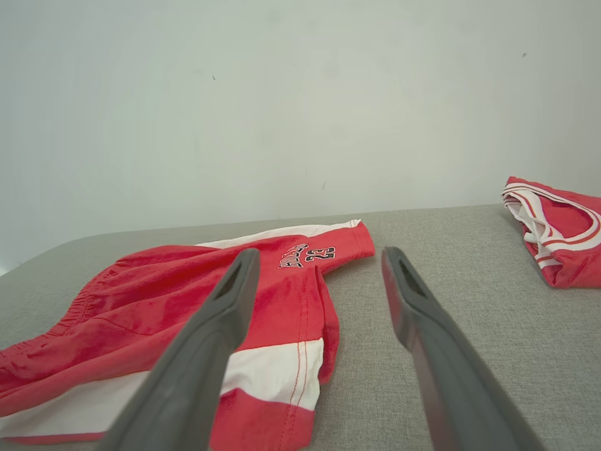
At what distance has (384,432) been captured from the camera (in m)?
0.18

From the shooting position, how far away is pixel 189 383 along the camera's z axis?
0.06 meters

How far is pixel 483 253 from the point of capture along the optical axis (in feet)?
1.02

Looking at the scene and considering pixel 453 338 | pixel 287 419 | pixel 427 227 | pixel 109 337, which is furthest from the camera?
pixel 427 227

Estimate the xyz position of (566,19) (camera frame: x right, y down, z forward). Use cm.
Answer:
(42.9, -33.6, 45.9)

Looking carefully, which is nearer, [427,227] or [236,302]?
[236,302]

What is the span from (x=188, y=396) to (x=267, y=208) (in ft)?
2.21

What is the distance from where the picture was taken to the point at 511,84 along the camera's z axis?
515 millimetres

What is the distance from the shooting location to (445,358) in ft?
0.21

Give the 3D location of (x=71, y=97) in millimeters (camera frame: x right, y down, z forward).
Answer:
(-514, -288, 745)

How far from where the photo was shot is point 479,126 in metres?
0.55

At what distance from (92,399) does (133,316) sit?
71 millimetres

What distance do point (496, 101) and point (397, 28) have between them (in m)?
0.22

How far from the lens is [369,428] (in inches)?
7.10

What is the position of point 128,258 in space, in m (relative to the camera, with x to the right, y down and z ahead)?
(-0.183, 0.036, 0.340)

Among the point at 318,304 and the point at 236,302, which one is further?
the point at 318,304

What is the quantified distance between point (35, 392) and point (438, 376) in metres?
0.28

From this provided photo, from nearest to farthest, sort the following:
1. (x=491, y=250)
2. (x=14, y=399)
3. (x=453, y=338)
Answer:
1. (x=453, y=338)
2. (x=14, y=399)
3. (x=491, y=250)

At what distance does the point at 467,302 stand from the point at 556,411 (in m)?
0.10

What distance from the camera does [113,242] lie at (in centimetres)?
57.6

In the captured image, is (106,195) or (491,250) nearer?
(491,250)

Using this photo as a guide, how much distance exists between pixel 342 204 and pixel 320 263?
39.0cm

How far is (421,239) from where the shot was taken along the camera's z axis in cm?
36.2
